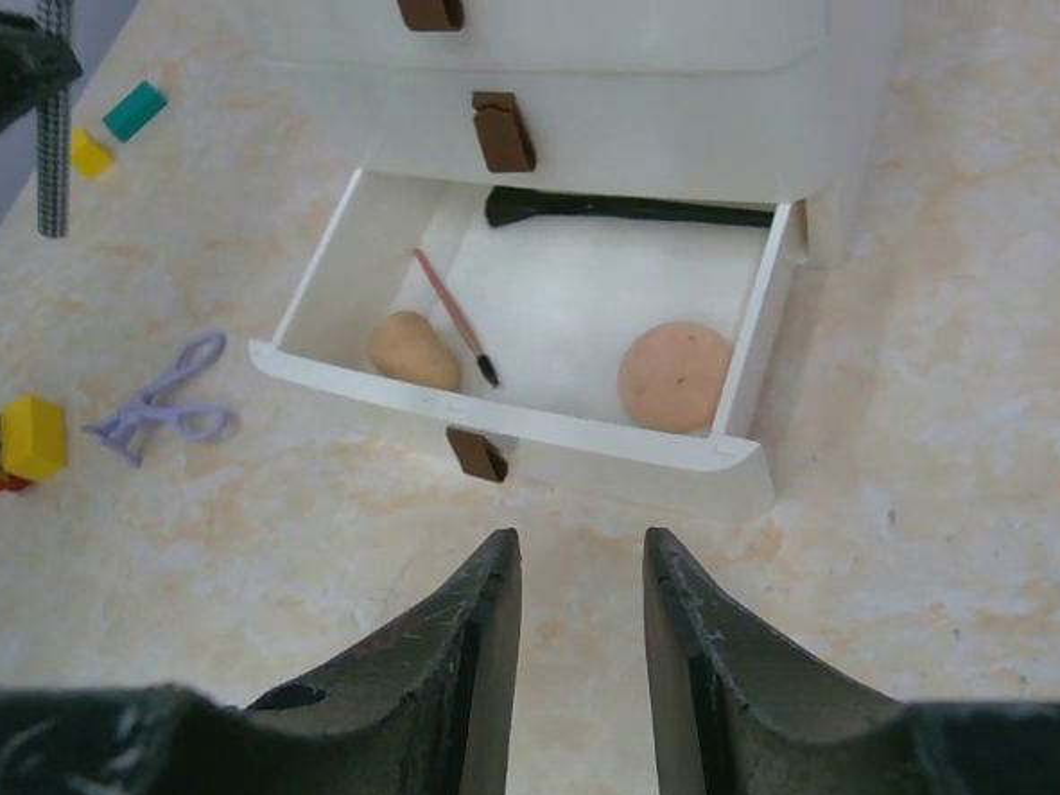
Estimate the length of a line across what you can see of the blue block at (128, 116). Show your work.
Physical size ≈ 5.1 cm
Opposite edges: (111, 133), (157, 90)
Apparent size = √((157 − 111)² + (133 − 90)²) = 63 px
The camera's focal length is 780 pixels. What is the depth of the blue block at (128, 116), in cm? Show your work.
Depth = focal length × physical size ÷ apparent size = 780 × 5.1 ÷ 63 = 63.1 cm
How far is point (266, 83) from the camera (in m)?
0.606
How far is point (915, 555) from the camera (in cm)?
34.2
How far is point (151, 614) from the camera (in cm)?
45.1
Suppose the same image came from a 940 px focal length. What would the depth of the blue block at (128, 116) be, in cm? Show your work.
Depth = focal length × physical size ÷ apparent size = 940 × 5.1 ÷ 63 = 76.1 cm
